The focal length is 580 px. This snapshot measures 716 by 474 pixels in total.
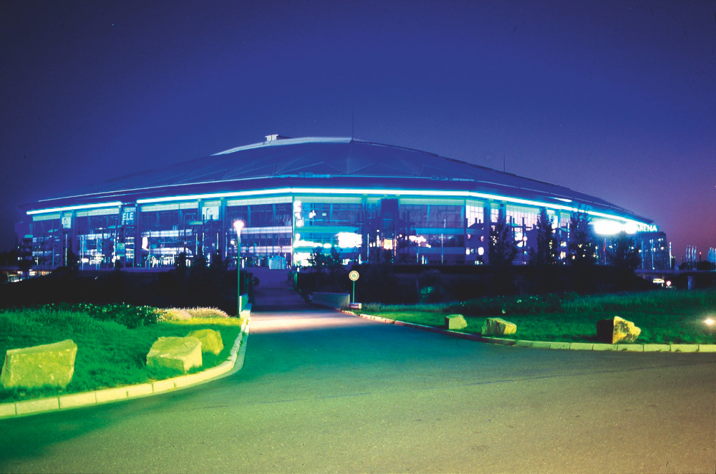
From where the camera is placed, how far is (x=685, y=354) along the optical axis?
477 inches

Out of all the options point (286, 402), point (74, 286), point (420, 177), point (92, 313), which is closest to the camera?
point (286, 402)

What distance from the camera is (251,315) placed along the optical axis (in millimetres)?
30266

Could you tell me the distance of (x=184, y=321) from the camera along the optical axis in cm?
1973

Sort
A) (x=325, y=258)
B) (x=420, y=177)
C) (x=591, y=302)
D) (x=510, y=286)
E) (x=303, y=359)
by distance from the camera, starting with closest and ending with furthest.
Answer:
(x=303, y=359), (x=591, y=302), (x=510, y=286), (x=325, y=258), (x=420, y=177)

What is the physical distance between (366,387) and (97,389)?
3.98 metres

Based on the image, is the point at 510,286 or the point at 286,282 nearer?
the point at 510,286

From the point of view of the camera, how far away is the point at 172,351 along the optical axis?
33.0 feet

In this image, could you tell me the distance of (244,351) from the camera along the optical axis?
1419 centimetres

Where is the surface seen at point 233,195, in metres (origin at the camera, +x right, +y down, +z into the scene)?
(-16.54, -5.58, 76.62)

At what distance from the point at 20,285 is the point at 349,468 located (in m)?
32.4

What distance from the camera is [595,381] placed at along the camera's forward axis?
9.02m

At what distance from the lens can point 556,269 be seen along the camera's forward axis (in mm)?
42594

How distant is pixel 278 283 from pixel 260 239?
19.2 meters

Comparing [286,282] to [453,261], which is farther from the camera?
[453,261]

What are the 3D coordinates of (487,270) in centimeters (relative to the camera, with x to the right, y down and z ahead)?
(1096, 282, 4878)

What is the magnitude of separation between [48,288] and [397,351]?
956 inches

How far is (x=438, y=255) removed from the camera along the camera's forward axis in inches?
3115

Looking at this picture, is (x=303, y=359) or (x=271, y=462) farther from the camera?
(x=303, y=359)

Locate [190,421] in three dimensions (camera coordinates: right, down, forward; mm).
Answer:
(-1995, 2201, 6867)

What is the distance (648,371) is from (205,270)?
29.3 meters

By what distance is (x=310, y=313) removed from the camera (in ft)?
100

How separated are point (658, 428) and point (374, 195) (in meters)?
70.5
